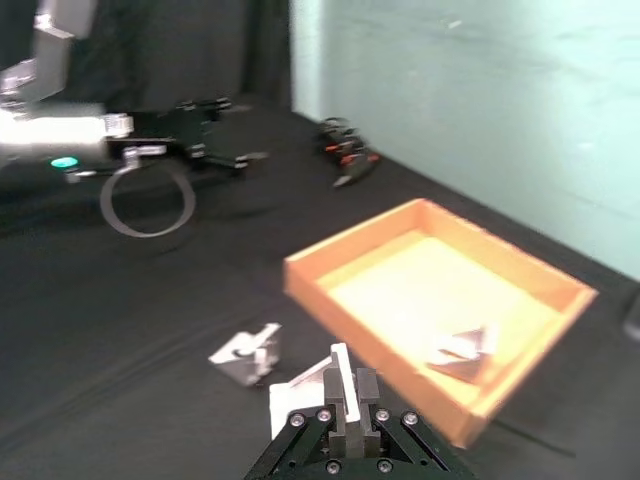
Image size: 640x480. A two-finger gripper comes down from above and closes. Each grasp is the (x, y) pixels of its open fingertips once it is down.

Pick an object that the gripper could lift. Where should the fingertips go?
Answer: [[230, 400], [288, 336]]

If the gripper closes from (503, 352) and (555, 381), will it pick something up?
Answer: Yes

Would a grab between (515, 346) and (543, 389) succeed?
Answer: No

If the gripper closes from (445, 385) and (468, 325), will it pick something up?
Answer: Yes

